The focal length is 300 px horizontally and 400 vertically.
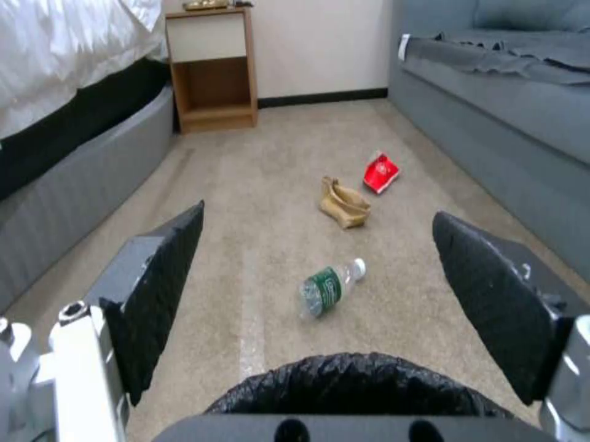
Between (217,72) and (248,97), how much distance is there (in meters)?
0.208

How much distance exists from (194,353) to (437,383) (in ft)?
1.630

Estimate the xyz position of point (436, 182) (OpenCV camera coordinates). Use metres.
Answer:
(0.487, -0.098, 1.033)

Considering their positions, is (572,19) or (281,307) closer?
(281,307)

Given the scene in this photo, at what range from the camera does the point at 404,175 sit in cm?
108.8

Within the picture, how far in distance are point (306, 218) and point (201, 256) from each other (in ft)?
1.041

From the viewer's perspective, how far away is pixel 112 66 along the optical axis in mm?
1019

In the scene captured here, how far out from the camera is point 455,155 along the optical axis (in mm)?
1128

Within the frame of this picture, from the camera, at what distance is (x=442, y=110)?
1.175m

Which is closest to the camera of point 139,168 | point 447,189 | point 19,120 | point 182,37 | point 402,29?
point 19,120

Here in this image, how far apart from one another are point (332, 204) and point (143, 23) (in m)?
0.923

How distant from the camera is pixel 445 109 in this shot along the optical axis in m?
1.149

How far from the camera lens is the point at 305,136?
1449mm

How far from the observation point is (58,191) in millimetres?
795

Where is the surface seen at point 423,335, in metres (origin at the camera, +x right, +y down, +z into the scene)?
(0.247, 0.168, 0.578)

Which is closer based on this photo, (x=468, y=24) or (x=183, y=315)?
(x=183, y=315)

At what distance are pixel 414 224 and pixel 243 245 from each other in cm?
48.5

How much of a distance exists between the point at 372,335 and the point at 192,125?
52.70 inches

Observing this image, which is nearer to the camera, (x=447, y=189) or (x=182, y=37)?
(x=447, y=189)

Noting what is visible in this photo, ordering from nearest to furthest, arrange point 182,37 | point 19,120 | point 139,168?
point 19,120, point 139,168, point 182,37

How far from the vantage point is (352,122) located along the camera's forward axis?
5.138 ft

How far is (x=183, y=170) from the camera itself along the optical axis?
1.224 metres

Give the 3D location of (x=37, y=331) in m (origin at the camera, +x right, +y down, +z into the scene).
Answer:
(-0.554, 0.179, 0.632)
